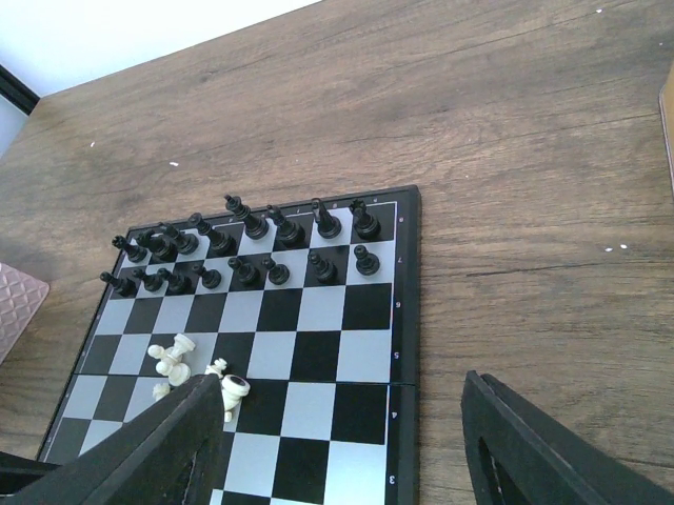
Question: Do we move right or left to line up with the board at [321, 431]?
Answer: left

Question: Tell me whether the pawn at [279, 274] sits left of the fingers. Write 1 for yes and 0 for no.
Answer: 1

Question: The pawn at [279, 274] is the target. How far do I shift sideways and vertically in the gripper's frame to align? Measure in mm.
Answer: To center the pawn at [279, 274] on the tool axis, the gripper moves 43 mm to the left and 66 mm down.

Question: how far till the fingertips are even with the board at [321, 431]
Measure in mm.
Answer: The board at [321, 431] is 97 mm ahead.

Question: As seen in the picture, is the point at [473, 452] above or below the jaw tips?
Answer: In the picture, the point at [473, 452] is below the jaw tips.

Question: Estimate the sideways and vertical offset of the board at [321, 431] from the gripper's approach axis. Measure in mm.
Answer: It's 10 mm to the left and 121 mm down.

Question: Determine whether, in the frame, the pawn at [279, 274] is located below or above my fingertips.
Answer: In the frame, the pawn at [279, 274] is above the fingertips.

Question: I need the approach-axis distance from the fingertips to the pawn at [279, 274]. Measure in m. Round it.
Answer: 0.19 m from the fingertips.

